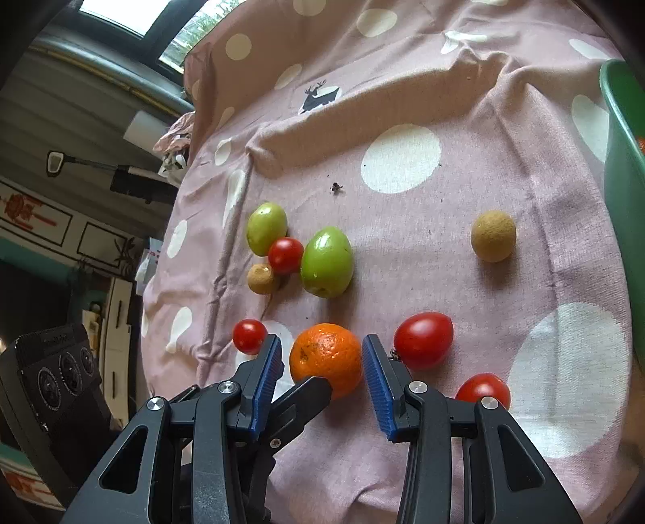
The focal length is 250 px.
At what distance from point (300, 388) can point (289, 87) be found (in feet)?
1.45

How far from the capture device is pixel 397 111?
17.1 centimetres

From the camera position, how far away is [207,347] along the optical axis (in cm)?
19.4

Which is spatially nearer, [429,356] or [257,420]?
[257,420]

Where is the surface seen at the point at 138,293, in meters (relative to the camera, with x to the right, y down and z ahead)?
(-0.814, 0.073, 0.889)

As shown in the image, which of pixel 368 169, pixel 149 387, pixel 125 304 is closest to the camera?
pixel 368 169

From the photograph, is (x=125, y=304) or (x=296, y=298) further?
(x=125, y=304)

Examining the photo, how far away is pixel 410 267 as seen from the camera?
143 millimetres

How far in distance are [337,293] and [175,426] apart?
11.7 cm

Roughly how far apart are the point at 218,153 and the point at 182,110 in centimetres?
85.7

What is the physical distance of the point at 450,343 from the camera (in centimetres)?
10.7

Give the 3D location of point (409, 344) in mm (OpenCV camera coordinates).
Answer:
(42, 32, 110)

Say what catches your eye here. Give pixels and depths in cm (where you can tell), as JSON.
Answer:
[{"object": "small red tomato", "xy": [250, 336], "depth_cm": 17.9}, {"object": "tan round fruit", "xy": [262, 279], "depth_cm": 19.0}, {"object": "large green fruit", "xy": [326, 261], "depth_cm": 14.7}, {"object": "green bowl", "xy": [621, 173]}]

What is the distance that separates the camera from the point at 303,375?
0.12 metres

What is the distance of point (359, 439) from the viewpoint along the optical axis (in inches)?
4.79

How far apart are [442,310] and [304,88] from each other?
1.193ft

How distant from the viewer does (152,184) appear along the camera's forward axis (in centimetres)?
106.2

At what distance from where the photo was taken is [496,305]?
105 millimetres
